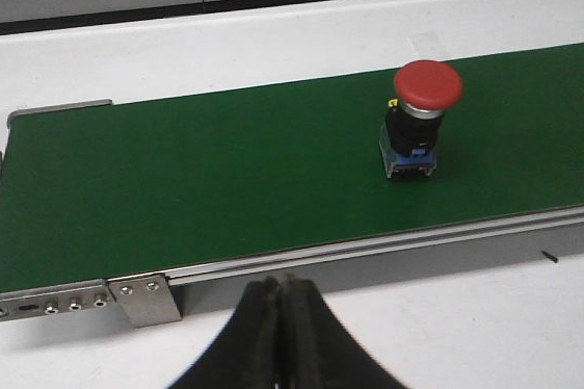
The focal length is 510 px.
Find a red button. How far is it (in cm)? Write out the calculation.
Pixel: (427, 84)
Endpoints: (395, 85), (461, 85)
Apparent size = 461 - 395 = 66 px
Real size ≈ 3.6 cm
Distance = focal length * real size / apparent size = 510 * 3.6 / 66 = 27.8 cm
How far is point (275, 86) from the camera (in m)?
0.398
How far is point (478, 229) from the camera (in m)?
0.326
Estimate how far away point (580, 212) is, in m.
0.331
